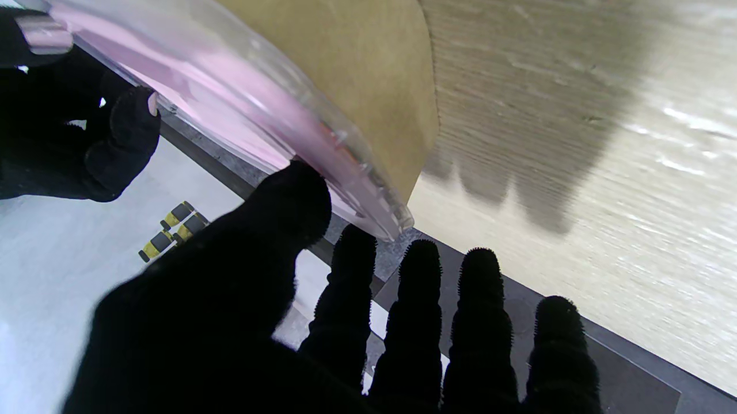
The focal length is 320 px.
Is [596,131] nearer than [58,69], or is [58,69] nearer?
[596,131]

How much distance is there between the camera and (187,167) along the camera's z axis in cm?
53.2

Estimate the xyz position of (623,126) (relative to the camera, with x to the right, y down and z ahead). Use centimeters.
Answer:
(6.7, -2.3, 8.4)

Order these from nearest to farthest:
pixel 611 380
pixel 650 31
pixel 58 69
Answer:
pixel 650 31 → pixel 58 69 → pixel 611 380

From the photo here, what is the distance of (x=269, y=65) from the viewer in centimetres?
6.2

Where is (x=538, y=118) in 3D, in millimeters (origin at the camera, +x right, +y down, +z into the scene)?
(51, -29, 99)

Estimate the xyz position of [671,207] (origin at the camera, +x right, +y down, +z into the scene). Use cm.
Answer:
(9.4, -0.1, 9.9)

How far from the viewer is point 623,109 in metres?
0.080

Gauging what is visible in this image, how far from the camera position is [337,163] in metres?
0.079

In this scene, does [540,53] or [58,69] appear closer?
[540,53]

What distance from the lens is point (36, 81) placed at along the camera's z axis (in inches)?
6.58

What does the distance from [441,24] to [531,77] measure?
2.9 cm

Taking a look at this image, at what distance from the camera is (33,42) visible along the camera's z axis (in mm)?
119

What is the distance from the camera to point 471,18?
82mm

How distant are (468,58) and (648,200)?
0.246ft

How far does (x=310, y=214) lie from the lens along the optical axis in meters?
0.079

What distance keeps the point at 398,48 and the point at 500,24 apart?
2.7cm

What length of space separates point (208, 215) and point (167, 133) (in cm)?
23.1

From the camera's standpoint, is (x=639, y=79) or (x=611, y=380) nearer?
(x=639, y=79)

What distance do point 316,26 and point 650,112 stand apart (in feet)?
0.272

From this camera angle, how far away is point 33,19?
117 mm

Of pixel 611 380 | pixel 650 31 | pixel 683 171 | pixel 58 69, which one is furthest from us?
pixel 611 380
